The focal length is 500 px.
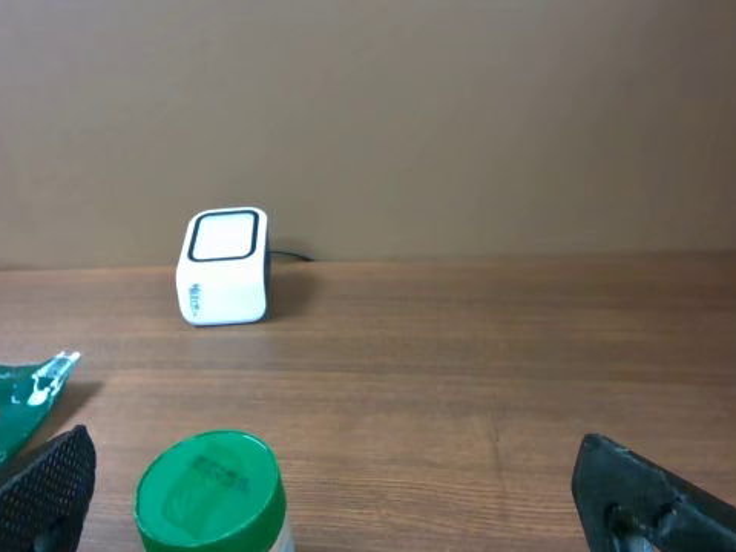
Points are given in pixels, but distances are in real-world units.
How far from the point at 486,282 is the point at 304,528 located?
1.178 feet

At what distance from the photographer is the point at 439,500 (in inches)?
12.12

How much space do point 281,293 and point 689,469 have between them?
401mm

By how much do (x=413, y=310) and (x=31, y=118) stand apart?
1.688 ft

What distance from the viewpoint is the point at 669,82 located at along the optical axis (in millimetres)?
538

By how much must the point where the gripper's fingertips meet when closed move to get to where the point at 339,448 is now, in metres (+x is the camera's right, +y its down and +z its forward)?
(-0.014, 0.086, 0.253)

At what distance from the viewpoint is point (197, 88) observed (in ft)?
1.83

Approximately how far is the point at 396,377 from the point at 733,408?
0.803 feet

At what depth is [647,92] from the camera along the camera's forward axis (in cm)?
54.4

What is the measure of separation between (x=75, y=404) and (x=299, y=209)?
33.0cm

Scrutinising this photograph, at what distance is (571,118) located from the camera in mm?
559

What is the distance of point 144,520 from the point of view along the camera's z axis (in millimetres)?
201

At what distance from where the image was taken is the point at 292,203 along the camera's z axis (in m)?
0.61

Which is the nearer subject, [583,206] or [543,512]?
[543,512]

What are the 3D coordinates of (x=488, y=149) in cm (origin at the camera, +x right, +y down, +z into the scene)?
(13.6, -14.4, 57.6)

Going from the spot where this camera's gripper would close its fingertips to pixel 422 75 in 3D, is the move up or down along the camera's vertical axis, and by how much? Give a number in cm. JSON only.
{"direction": "up", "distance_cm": 25.2}

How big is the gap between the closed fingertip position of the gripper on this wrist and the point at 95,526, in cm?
28.1

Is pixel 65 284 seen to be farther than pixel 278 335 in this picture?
Yes

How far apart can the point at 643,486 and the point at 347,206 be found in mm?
552

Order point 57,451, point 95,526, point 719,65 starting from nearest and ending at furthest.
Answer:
point 57,451
point 95,526
point 719,65

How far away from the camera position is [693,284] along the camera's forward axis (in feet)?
1.81

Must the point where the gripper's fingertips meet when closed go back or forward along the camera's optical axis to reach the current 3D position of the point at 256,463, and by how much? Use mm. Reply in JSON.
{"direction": "forward", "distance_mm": 132}

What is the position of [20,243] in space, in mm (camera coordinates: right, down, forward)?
(-481, -45, 653)

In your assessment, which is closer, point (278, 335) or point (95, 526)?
point (95, 526)

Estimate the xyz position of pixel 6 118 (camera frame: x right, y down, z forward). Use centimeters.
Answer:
(-44.5, -19.4, 57.8)

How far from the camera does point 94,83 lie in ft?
1.83

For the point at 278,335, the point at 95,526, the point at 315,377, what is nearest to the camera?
the point at 95,526
